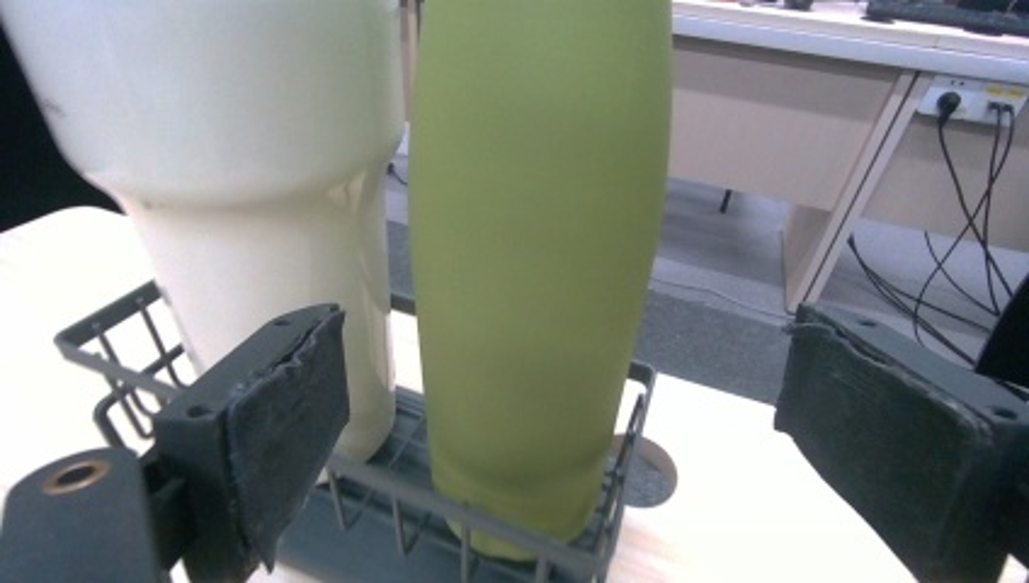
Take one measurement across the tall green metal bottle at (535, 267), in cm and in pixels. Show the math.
True span ≈ 6.2 cm
Opposite edges: (413, 264), (649, 271)
Span in pixels = √((649 − 413)² + (271 − 264)²) = 236 px
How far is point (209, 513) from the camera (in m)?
0.064
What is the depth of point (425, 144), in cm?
12.1
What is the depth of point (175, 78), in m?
0.119
